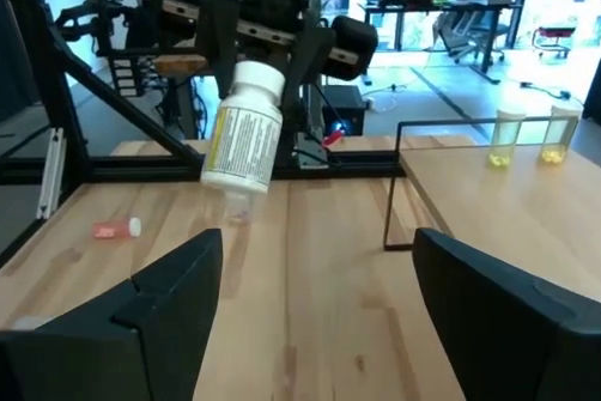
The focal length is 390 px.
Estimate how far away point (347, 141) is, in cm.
80.2
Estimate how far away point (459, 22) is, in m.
4.309
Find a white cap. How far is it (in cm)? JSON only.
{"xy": [257, 73], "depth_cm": 28.3}
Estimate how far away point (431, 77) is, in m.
4.017
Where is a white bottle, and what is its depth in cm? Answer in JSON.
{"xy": [238, 163], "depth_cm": 26.7}
